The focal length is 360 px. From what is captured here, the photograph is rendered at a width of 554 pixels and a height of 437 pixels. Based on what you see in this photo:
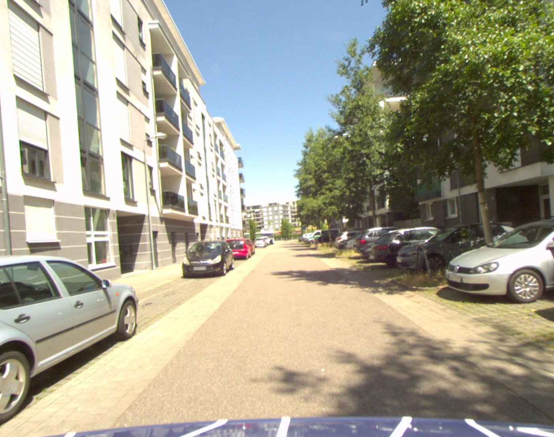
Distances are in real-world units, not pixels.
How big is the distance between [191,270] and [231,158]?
42.9m

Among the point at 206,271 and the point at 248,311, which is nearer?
the point at 248,311

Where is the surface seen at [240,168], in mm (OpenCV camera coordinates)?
(-6518, -9064, 67213)

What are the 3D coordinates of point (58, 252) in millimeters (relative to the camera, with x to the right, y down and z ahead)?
(-7016, 1135, 11717)

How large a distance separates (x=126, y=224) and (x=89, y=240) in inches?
225

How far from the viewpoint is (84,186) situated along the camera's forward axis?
1567 cm

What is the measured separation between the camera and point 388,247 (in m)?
13.4

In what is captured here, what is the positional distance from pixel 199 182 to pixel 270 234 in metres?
35.8

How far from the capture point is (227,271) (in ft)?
56.8

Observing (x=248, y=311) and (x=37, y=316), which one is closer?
(x=37, y=316)

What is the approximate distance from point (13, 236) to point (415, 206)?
94.3 feet

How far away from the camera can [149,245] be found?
63.7 feet

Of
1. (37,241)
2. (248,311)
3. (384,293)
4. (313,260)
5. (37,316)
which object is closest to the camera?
(37,316)

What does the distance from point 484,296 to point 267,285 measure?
6.91m

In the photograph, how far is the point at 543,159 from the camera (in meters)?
8.53

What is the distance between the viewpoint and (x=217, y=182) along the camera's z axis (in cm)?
4164

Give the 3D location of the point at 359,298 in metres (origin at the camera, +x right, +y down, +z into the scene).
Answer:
(2.03, 1.96, 8.57)

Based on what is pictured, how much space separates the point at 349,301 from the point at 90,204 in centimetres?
1080

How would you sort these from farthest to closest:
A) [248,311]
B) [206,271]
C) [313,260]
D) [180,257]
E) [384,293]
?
[180,257] → [313,260] → [206,271] → [384,293] → [248,311]

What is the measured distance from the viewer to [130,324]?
572 cm

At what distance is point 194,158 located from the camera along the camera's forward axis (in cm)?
3153

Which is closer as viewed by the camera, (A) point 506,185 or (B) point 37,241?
(B) point 37,241

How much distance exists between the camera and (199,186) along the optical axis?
107ft
